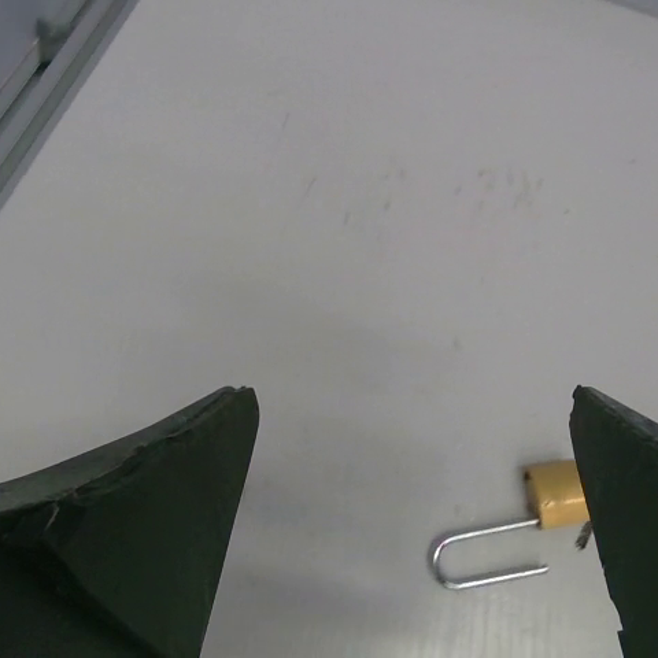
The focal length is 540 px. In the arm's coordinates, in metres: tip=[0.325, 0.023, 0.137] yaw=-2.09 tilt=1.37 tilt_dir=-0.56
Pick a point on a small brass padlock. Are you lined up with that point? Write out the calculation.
Small brass padlock: at (554, 490)
Going straight down, the gripper lands at: (359, 487)
Offset right in the picture ≈ 0.092 m
Offset up in the picture ≈ 0.001 m
Picture right, in the arm's axes = (cos(yaw), sin(yaw)) = (cos(-2.09), sin(-2.09)) = (-0.496, -0.868)
Picture up, in the arm's axes = (-sin(yaw), cos(yaw)) = (0.868, -0.496)
Move = offset right · picture right + offset up · picture up = 0.092 · (-0.496, -0.868) + 0.001 · (0.868, -0.496) = (-0.045, -0.080) m
Target = tip + move = (0.325, 0.023) + (-0.045, -0.080) = (0.280, -0.057) m
Distance to move = √((-0.045)² + (-0.080)²) = 0.092 m
Lined up (within 0.02 m)? 0.092 ≥ 0.02, so no
